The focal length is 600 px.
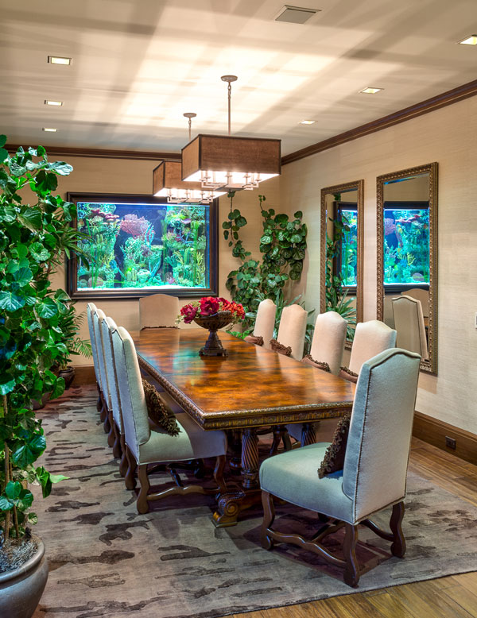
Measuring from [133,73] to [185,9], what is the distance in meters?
1.16

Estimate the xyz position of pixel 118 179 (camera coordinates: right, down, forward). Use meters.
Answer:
(-1.44, -1.57, 7.19)

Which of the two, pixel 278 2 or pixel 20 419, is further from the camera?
pixel 278 2

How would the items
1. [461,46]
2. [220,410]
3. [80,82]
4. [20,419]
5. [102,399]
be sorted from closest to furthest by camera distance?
[20,419] → [220,410] → [461,46] → [80,82] → [102,399]

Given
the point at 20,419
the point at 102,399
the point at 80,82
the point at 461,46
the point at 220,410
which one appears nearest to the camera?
the point at 20,419

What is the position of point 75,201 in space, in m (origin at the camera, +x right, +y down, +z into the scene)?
(-1.93, -1.28, 7.08)

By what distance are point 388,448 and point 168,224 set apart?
212 inches

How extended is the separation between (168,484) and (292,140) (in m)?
4.07

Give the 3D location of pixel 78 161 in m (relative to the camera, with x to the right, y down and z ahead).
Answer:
(-1.89, -1.74, 7.04)

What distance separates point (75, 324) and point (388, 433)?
4.93 meters

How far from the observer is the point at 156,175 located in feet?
18.5

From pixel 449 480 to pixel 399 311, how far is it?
5.38 ft

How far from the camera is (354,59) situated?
148 inches

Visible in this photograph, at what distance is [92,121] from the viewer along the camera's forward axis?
5613 mm

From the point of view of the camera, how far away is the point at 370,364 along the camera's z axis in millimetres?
2416

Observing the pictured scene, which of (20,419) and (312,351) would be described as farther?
(312,351)

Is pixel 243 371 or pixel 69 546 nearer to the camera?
pixel 69 546

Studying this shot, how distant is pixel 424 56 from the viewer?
3.73 meters

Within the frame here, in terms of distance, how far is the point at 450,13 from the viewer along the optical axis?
10.1 ft

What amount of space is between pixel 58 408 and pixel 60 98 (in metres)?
2.99

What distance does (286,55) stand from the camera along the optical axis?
3705 mm

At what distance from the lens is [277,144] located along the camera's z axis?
403cm

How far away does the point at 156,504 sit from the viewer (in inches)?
141
